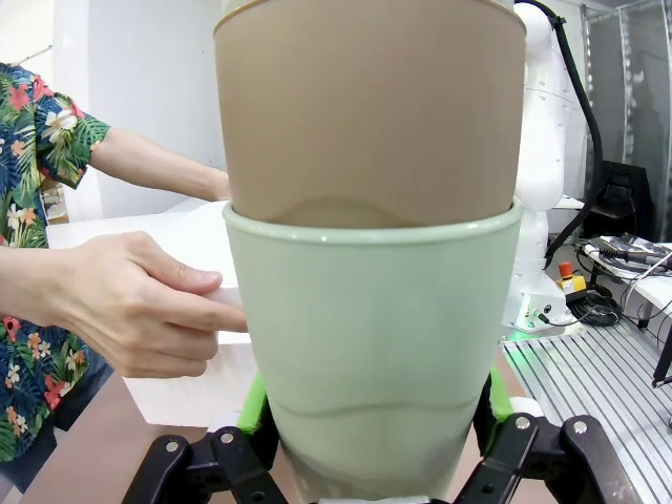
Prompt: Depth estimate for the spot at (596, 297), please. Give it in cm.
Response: 88.8 centimetres

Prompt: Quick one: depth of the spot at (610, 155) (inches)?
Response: 113.4 inches

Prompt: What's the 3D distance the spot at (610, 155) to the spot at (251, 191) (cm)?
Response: 395.9 centimetres

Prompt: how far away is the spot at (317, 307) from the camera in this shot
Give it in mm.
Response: 74 millimetres

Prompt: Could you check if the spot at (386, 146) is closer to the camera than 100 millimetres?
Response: Yes

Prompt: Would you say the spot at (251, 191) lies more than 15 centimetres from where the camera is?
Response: No

